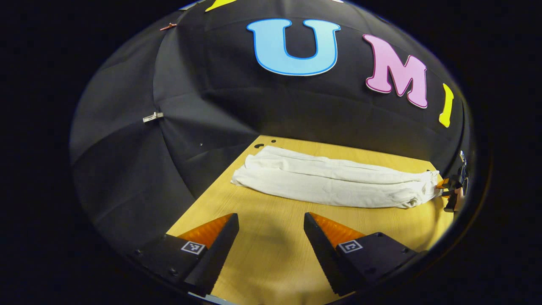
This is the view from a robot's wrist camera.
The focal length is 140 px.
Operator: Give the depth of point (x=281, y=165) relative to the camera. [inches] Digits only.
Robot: 18.2
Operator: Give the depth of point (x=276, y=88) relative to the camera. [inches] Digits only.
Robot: 18.0
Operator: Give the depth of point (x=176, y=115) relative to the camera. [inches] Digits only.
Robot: 20.5
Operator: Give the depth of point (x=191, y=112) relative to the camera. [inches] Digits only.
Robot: 21.7
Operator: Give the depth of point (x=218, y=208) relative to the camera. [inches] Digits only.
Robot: 11.9
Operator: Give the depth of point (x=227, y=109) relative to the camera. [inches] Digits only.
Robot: 23.4
